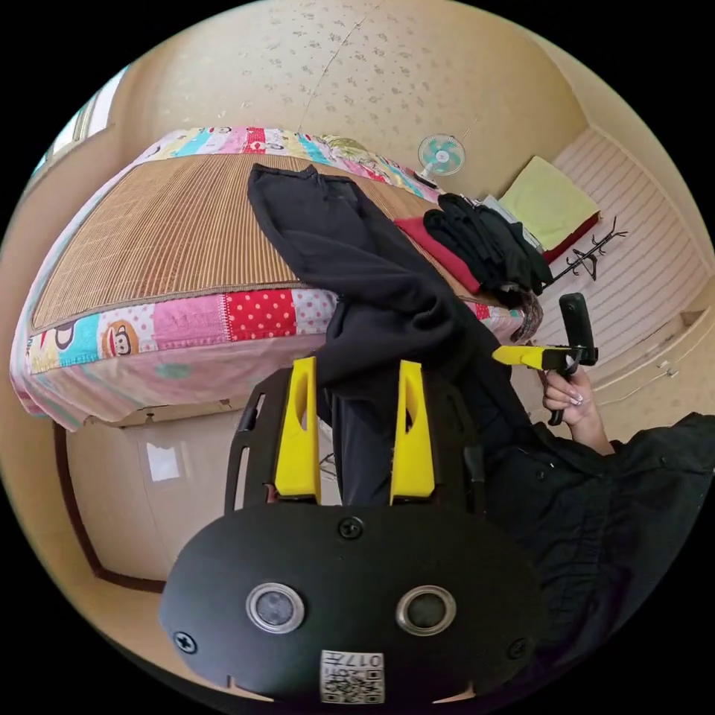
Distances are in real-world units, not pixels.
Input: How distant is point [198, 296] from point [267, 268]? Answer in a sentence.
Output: The Euclidean distance from point [267, 268] to point [198, 296] measures 5.8 inches.
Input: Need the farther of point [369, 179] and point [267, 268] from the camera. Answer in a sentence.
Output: Checking point [369, 179] against point [267, 268], the farther from the camera turns out to be point [369, 179].
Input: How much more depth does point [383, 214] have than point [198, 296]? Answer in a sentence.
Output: Point [383, 214] is farther from the camera than point [198, 296] by 15.1 inches.
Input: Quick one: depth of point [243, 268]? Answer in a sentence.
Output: Point [243, 268] has a depth from the camera of 14.1 inches.
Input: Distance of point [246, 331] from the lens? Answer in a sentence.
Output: Point [246, 331] lies at roughly 14.0 inches from the camera.
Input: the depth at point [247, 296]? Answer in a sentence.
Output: The distance between the camera and point [247, 296] comes out to 13.7 inches.
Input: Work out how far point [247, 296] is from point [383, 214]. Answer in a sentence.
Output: The distance from point [247, 296] to point [383, 214] is 25.1 inches.
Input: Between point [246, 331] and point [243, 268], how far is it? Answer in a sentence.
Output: The vector from point [243, 268] to point [246, 331] has a length of 5.2 inches.
